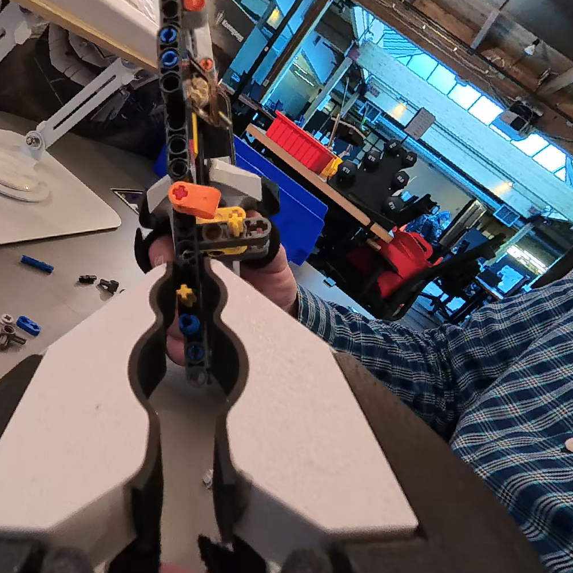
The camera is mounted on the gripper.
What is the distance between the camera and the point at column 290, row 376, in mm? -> 90 mm
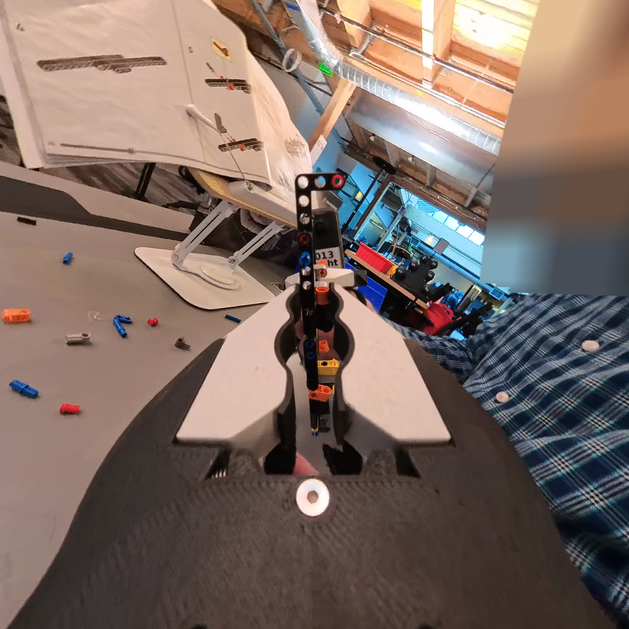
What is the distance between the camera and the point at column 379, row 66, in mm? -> 3684 mm
